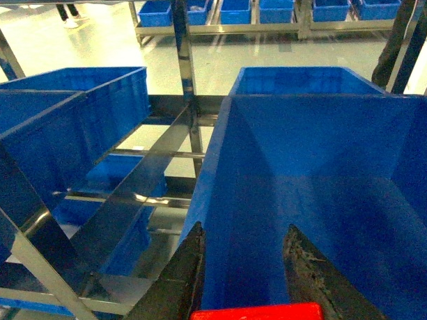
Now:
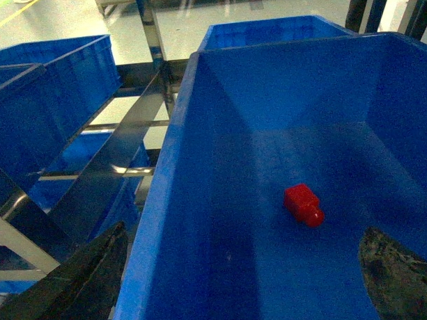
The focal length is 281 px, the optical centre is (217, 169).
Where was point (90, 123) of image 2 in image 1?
[117, 147]
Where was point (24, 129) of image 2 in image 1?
[58, 150]
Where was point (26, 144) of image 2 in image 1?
[58, 164]
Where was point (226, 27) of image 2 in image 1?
[257, 70]
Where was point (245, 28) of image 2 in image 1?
[275, 73]
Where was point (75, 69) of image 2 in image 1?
[111, 97]
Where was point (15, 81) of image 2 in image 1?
[59, 106]
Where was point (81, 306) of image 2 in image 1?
on the gripper
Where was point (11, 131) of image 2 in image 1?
[47, 151]
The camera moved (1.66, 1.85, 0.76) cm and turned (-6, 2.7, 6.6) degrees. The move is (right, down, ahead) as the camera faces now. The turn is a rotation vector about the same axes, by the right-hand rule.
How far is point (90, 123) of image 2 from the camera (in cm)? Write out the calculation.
Match in image 1: (117, 147)
Lens distortion: small
Corrected for the turn = (117, 147) rotated by (6, -2.7, -6.6) degrees = (97, 129)
Disparity in x = 97 − 90 = 7 px, too small to triangulate
Estimated depth ≈ 82.4 cm
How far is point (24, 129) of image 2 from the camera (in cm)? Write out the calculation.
Match in image 1: (58, 150)
Lens distortion: small
Corrected for the turn = (58, 150) rotated by (6, -2.7, -6.6) degrees = (36, 139)
Disparity in x = 36 − 24 = 12 px
Pixels from centre = 36 − 217 = -181 px
Depth = (focal length × move right − pixels from centre × move ahead) ÷ disparity = (281 × 1.66 − (-181) × 0.76) ÷ 12 = (466.46 − (-137.56)) ÷ 12 = 604.02 ÷ 12 = 50.3 cm
